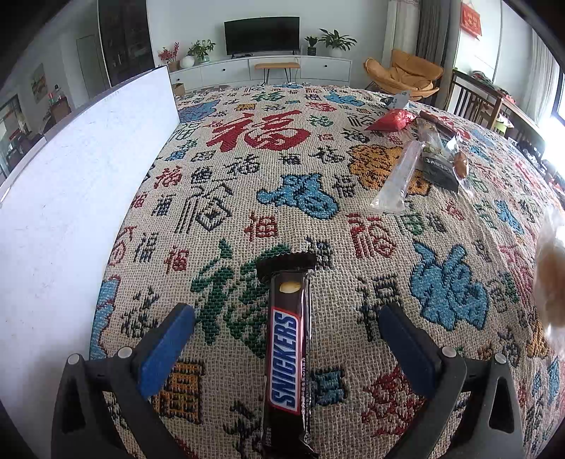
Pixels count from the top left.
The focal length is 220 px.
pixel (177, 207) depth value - 15.8 centimetres
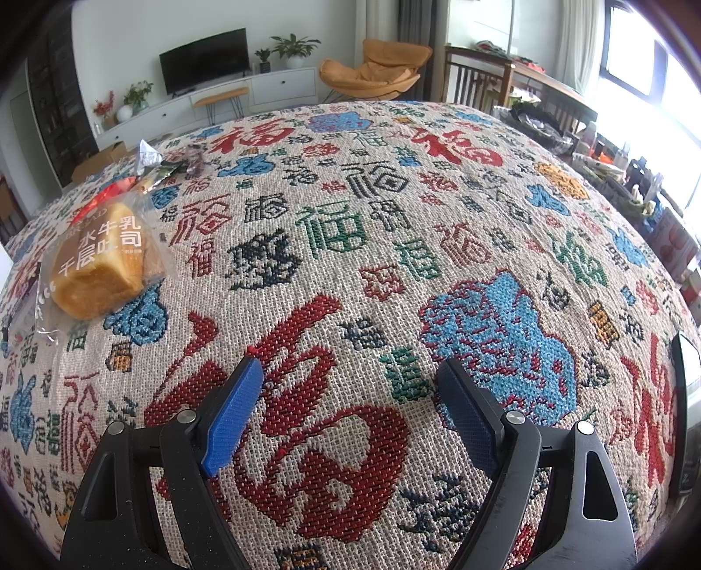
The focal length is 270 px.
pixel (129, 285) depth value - 13.1 centimetres
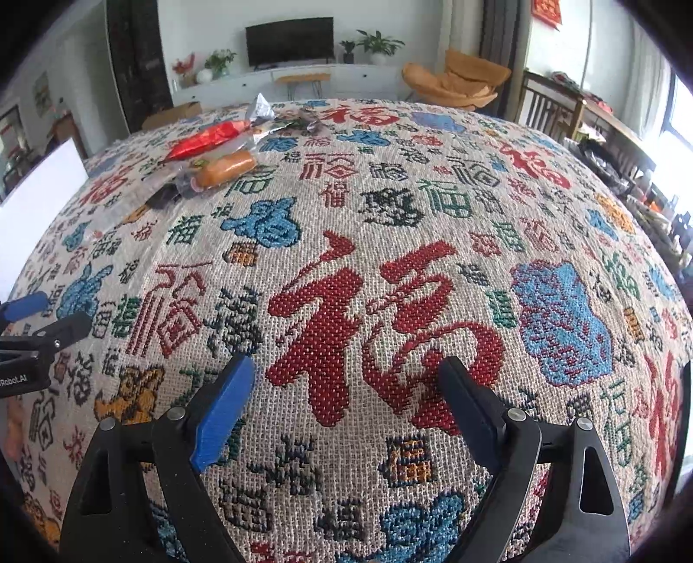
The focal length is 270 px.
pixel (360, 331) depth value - 12.7 centimetres
